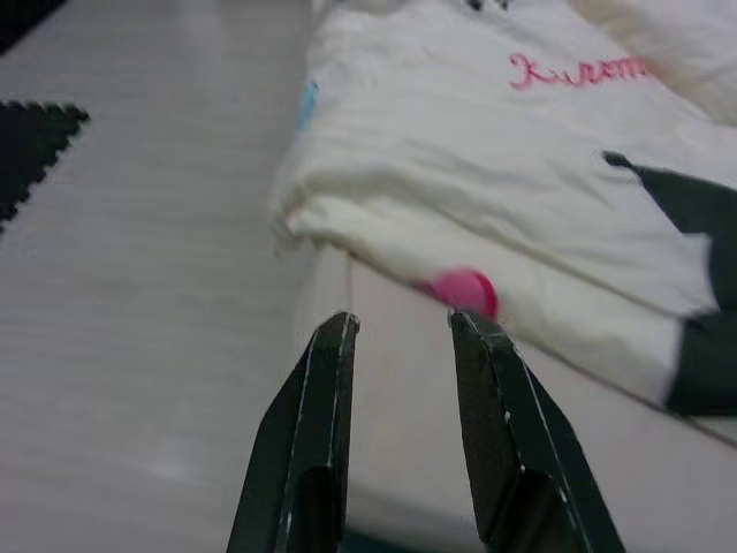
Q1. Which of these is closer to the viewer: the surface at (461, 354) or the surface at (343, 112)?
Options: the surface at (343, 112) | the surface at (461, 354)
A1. the surface at (461, 354)

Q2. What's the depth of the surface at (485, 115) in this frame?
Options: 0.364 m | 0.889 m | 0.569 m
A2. 0.364 m

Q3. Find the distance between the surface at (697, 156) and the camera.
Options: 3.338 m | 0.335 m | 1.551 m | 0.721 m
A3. 0.335 m

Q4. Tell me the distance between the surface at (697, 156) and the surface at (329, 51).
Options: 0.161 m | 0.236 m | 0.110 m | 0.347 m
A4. 0.347 m

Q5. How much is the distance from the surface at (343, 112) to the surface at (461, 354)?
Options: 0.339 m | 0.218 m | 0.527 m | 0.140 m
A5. 0.339 m

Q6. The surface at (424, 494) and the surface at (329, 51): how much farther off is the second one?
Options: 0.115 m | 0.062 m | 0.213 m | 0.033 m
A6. 0.213 m

